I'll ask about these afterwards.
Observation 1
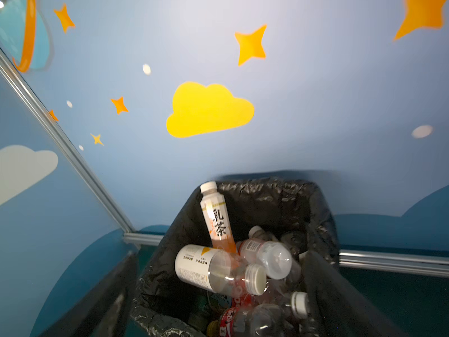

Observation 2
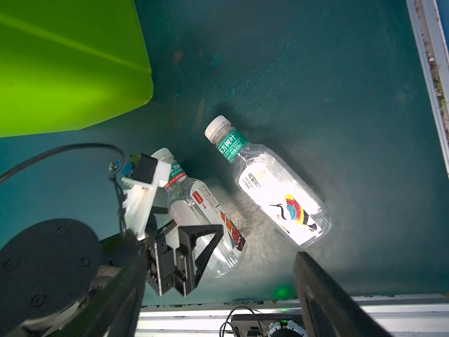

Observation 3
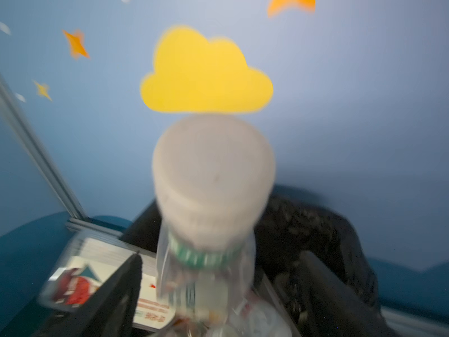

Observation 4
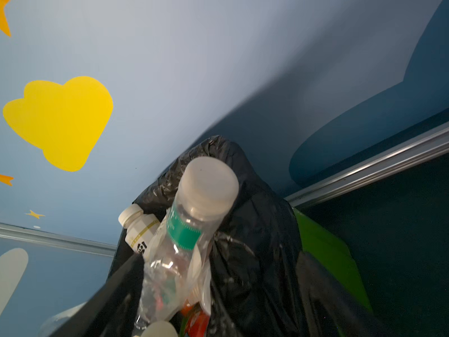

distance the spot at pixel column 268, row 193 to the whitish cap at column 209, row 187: 0.074 m
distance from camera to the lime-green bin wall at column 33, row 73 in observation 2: 0.152 m
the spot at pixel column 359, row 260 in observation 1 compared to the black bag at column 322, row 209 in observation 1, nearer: the black bag at column 322, row 209 in observation 1
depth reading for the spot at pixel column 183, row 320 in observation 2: 0.415 m
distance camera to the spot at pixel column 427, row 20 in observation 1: 0.273 m
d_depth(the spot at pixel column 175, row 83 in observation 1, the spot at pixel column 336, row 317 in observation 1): 0.362 m
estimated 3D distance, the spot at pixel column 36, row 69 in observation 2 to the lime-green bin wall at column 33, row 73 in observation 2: 0.004 m
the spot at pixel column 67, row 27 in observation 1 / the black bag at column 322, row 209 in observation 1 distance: 0.690 m
